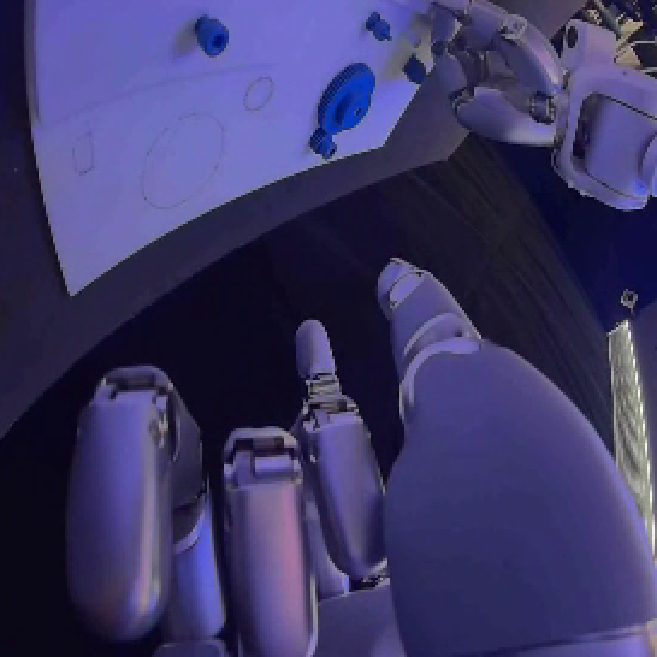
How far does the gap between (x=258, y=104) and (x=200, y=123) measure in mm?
47

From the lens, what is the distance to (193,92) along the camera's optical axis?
6.75 inches

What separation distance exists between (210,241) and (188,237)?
3.3 centimetres

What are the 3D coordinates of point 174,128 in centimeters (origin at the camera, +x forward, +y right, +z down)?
(18.0, -9.6, -9.8)

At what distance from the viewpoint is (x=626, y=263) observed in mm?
1798

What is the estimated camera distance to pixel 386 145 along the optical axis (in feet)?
1.514

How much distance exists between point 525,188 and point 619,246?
837mm

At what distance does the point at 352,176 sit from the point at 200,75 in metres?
0.330

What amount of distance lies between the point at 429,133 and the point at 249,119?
0.435m

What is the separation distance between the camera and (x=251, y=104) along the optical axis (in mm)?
214

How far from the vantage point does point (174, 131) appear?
0.181 metres

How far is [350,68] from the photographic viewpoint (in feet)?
0.833

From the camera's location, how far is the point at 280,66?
8.05 inches

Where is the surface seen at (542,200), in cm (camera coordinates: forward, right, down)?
(205.5, 156.3, -84.8)

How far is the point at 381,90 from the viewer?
1.046 ft

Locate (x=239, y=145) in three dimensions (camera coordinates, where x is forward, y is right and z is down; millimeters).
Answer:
(239, -71, -113)

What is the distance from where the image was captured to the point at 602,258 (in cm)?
188.1
